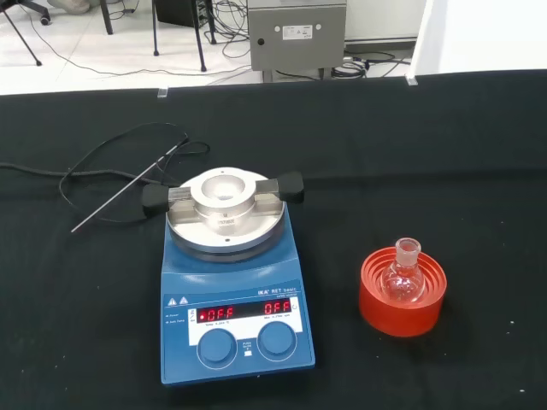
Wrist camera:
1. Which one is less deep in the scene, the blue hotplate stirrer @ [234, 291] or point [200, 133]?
The blue hotplate stirrer @ [234, 291]
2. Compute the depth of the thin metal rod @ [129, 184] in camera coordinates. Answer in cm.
~80.4 cm
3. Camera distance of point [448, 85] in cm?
~103.5 cm
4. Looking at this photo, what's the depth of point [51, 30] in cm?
~318.2 cm
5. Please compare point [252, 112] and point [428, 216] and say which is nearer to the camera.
Point [428, 216]
